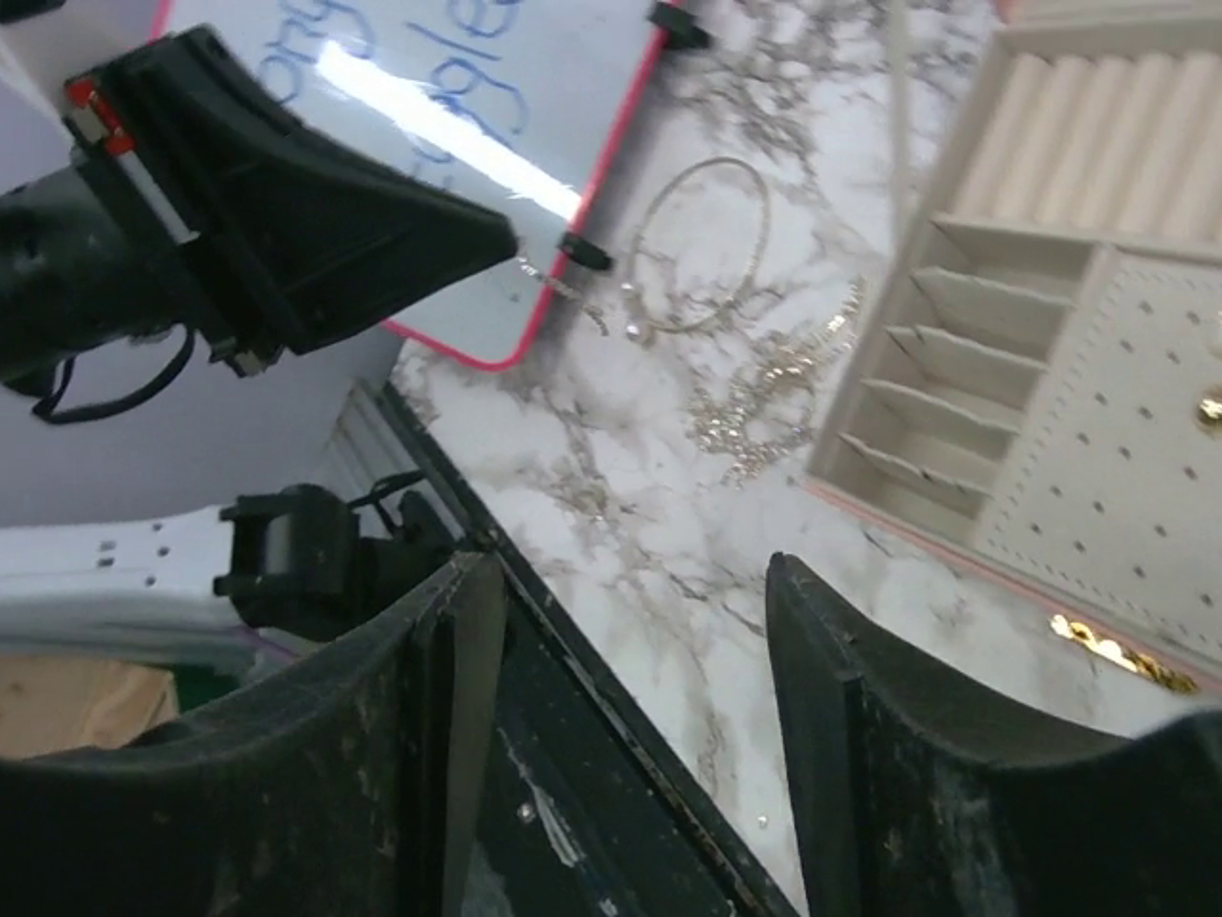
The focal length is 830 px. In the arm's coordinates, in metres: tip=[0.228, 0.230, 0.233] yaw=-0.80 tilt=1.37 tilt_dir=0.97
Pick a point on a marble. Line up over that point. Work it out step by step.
Marble: pixel (648, 535)
Where the gripper would land: (1078, 690)
Error right in the image ≈ -0.211 m
Error up in the image ≈ 0.107 m
Image right, in the arm's axes = (cos(yaw), sin(yaw)) = (cos(-0.80), sin(-0.80)) = (0.697, -0.717)
Image up, in the arm's axes = (-sin(yaw), cos(yaw)) = (0.717, 0.697)
Move = error right × image right + error up × image up = -0.211 × (0.697, -0.717) + 0.107 × (0.717, 0.697) = (-0.070, 0.226) m
Target = tip + move = (0.228, 0.230) + (-0.070, 0.226) = (0.158, 0.456) m
Length of the move = √((-0.070)² + 0.226²) = 0.237 m
Lined up before the move (within 0.02 m)? 0.237 ≥ 0.02, so no
